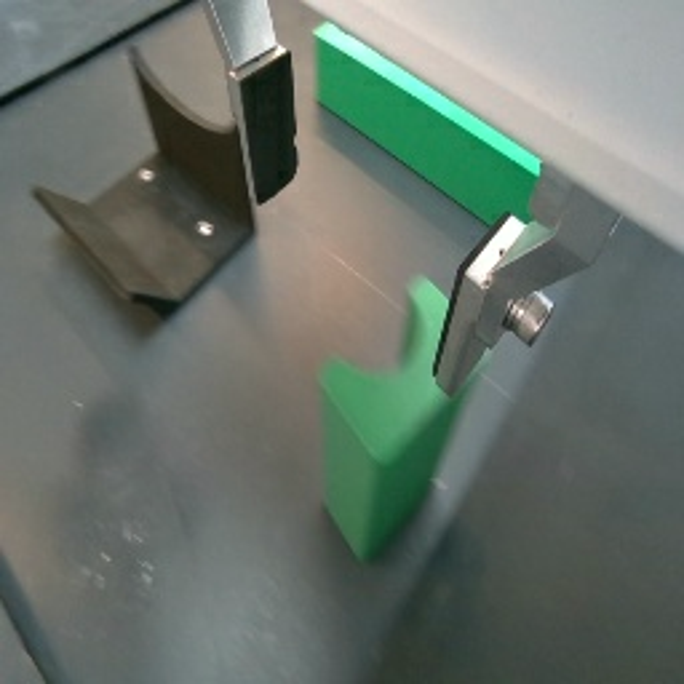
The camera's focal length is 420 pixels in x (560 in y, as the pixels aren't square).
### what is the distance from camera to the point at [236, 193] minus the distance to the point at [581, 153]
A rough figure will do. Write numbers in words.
twenty-four centimetres

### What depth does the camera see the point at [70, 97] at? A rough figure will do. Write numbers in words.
forty-one centimetres

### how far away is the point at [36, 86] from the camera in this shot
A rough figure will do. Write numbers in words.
forty-two centimetres

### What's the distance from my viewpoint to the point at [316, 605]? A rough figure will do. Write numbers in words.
twenty-one centimetres

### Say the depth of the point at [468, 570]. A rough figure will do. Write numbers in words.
nineteen centimetres

